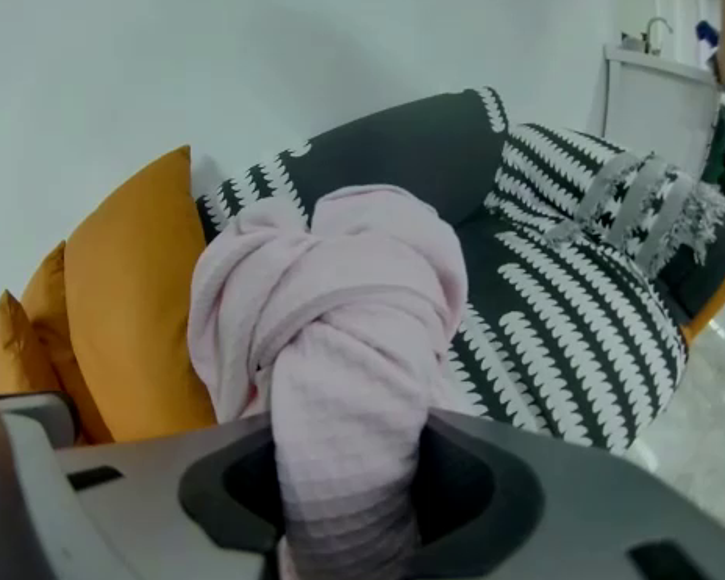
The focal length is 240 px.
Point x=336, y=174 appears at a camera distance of 44.1 cm.
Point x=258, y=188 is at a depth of 41.5 cm.
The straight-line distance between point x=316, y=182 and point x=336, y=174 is 4.4 cm.
